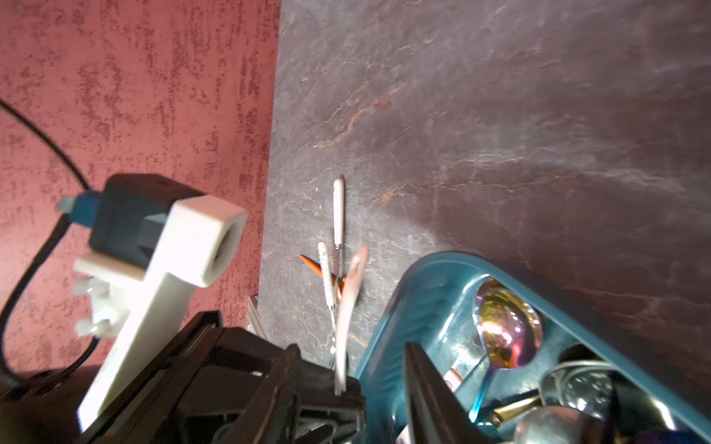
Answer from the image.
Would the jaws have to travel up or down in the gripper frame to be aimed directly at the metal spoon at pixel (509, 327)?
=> down
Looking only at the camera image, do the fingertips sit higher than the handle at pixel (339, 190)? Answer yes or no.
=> no
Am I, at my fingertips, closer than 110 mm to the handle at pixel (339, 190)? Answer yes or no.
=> no
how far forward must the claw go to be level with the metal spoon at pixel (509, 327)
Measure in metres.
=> 0.048 m
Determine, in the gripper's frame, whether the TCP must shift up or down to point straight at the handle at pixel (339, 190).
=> down
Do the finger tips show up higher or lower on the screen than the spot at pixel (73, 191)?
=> lower
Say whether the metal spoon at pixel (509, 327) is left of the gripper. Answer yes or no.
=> no
